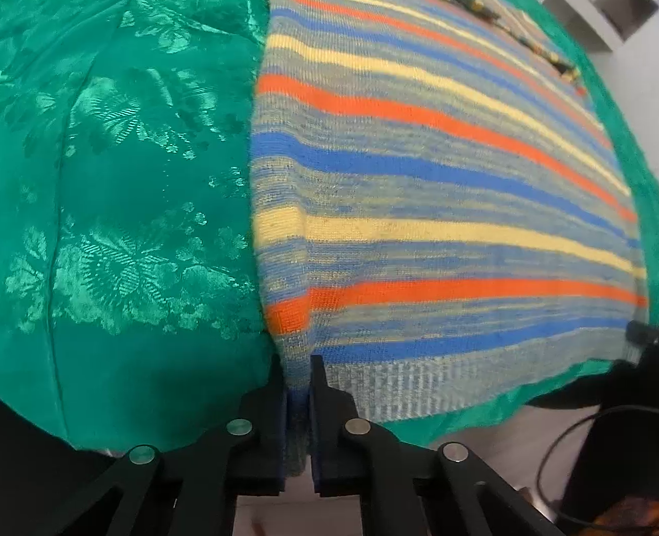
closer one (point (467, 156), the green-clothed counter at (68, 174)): the green-clothed counter at (68, 174)
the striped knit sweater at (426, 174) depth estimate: 13.4 centimeters
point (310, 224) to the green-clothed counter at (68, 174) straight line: 9.7 centimeters
